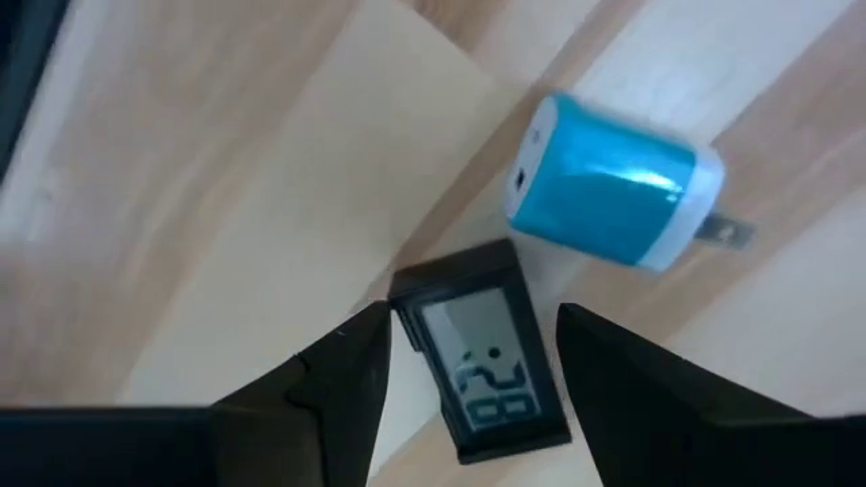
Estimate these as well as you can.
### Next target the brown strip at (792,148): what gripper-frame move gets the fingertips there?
Looks like 0.073 m right, 0.041 m up and 0.008 m forward.

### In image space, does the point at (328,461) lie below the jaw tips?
Yes.

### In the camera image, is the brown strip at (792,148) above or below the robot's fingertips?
In the camera image, the brown strip at (792,148) is above the robot's fingertips.

